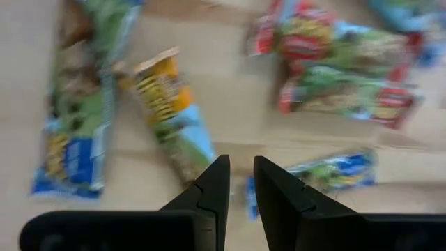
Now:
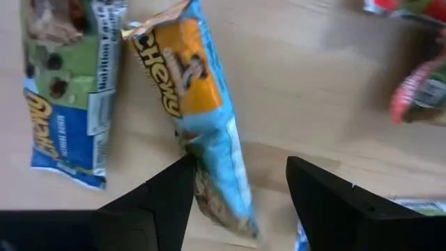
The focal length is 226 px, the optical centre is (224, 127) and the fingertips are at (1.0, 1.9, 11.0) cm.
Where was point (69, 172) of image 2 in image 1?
[69, 191]
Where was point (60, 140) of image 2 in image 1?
[73, 162]
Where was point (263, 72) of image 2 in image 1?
[206, 94]
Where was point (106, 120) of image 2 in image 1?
[105, 144]
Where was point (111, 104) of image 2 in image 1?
[108, 133]
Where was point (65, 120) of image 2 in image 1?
[79, 146]
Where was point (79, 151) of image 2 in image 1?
[86, 169]
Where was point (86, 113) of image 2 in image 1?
[92, 141]
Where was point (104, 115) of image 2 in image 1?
[105, 140]
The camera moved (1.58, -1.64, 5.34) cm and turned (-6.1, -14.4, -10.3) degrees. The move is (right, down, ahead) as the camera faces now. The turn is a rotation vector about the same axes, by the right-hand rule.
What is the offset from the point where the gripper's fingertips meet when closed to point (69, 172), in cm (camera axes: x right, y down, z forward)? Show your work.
Match in image 1: (69, 191)
Lens distortion: small
Without the rotation = (69, 191) rotated by (6.1, 14.4, 10.3) degrees = (138, 140)
Disparity in x = 138 - 69 = 69 px
Pixels from centre = 138 - 224 = -86 px
Depth = (focal length * move right - pixels from centre * move ahead) / disparity = (226 * 1.58 - (-86) * 5.34) / 69 = (357.08 - (-459.24)) / 69 = 816.32 / 69 = 11.8 cm
Right of the camera = (x - centre x) * depth / focal length = (69 - 224) * 11.8 / 226 = -8.1 cm
Down from the camera = (y - centre y) * depth / focal length = (172 - 127) * 11.8 / 226 = 2.3 cm
Offset = (right, down, depth) - fingertips = (-8.1, 2.3, 11.8) - (1.0, 1.9, 11.0) = (-9.1, 0.4, 0.8) cm
Between the fingers? no
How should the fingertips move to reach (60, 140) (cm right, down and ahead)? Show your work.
Match in image 1: (73, 162)
Lens distortion: small
Without the rotation = (73, 162) rotated by (6.1, 14.4, 10.3) degrees = (144, 116)
Disparity in x = 144 - 60 = 84 px
Pixels from centre = 144 - 224 = -80 px
Depth = (focal length * move right - pixels from centre * move ahead) / disparity = (226 * 1.58 - (-80) * 5.34) / 84 = (357.08 - (-427.2)) / 84 = 784.28 / 84 = 9.3 cm
Right of the camera = (x - centre x) * depth / focal length = (60 - 224) * 9.3 / 226 = -6.7 cm
Down from the camera = (y - centre y) * depth / focal length = (140 - 127) * 9.3 / 226 = 0.5 cm
Offset = (right, down, depth) - fingertips = (-6.7, 0.5, 9.3) - (1.0, 1.9, 11.0) = (-7.7, -1.4, -1.7) cm
Between the fingers? no
